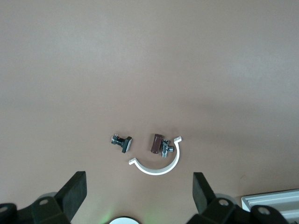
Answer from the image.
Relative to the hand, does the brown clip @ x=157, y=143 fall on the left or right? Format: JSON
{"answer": "right"}
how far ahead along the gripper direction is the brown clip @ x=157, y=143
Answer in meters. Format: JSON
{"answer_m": 0.433}
